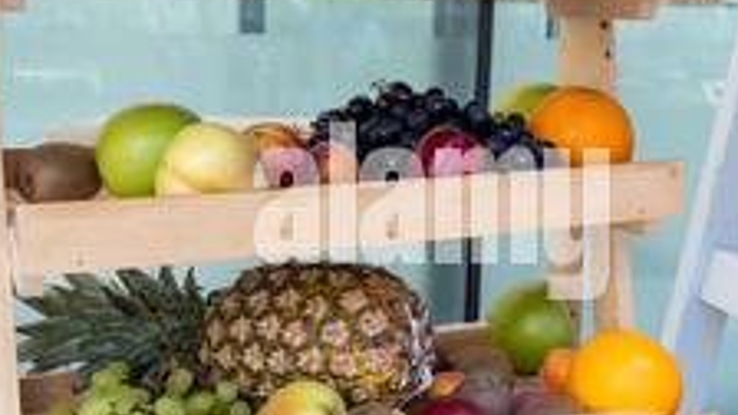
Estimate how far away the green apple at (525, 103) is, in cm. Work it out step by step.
Edge pixels: (497, 111), (554, 84)
Actual size ≈ 5.4 cm
Size in the image = √((554 - 497)² + (111 - 84)²) = 63 px
Focal length ≈ 1150 px
Depth = focal length · actual size / size in the image = 1150 · 5.4 / 63 = 98.6 cm
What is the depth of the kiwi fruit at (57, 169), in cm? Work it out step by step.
Edge pixels: (14, 172), (99, 172)
Actual size ≈ 5.7 cm
Size in the image = 99 - 14 = 85 px
Depth = focal length · actual size / size in the image = 1150 · 5.7 / 85 = 77.1 cm
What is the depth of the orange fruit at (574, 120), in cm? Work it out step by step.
Edge pixels: (529, 125), (633, 125)
Actual size ≈ 7.8 cm
Size in the image = 633 - 529 = 104 px
Depth = focal length · actual size / size in the image = 1150 · 7.8 / 104 = 86.2 cm
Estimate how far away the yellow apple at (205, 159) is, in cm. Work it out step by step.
Edge pixels: (157, 166), (255, 166)
Actual size ≈ 6.2 cm
Size in the image = 255 - 157 = 98 px
Depth = focal length · actual size / size in the image = 1150 · 6.2 / 98 = 72.8 cm
